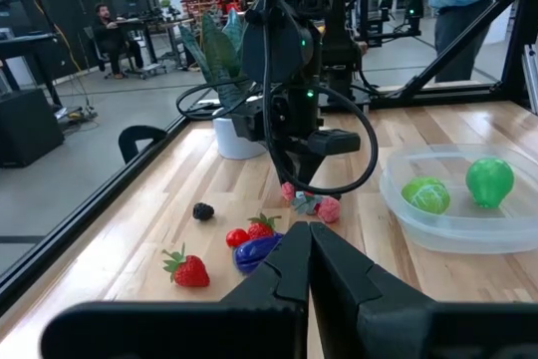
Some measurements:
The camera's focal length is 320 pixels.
(1) What up/down adjustment of the end effector, in its own frame, centers it on the purple eggplant at 252,250?
Solution: 12.4 centimeters down relative to the gripper axis.
(2) If you want to line up with the purple eggplant at 252,250, is it a left or a right move?
Solution: Hmm, left.
(3) Quick one: lateral offset from the jaws to the strawberry at 185,267?
Solution: Maybe 10.8 centimeters left.
(4) For the gripper to line up with the strawberry at 185,267, what vertical move in the gripper's frame is needed?
Solution: Approximately 13.0 centimeters down.
(5) After a 8.4 centimeters push forward along its pointing axis, is the end effector still shy of the strawberry at 185,267?
Solution: yes
